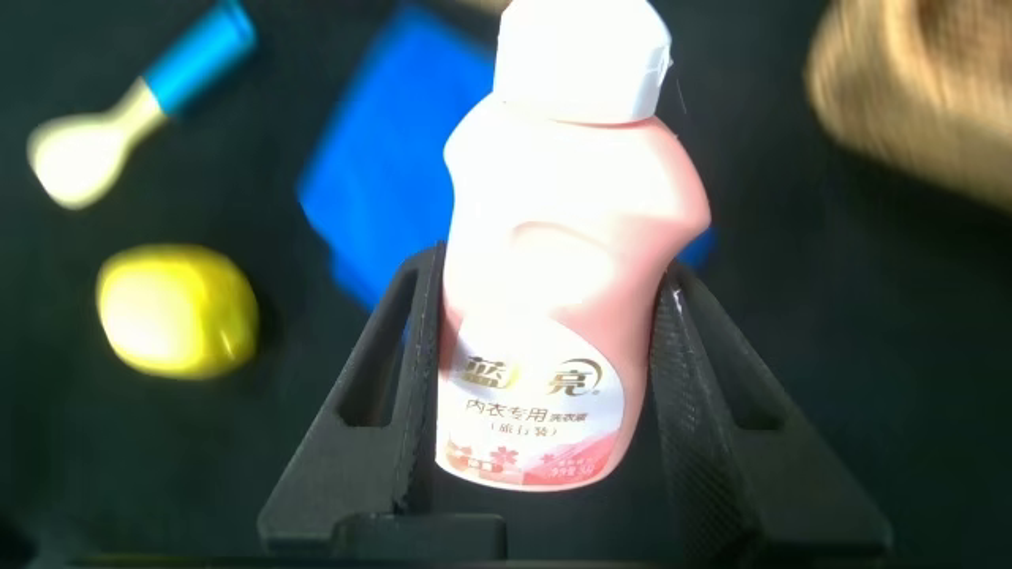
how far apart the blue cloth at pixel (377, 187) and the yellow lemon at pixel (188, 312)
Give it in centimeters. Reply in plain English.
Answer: The vector from the blue cloth at pixel (377, 187) to the yellow lemon at pixel (188, 312) has a length of 11.8 cm.
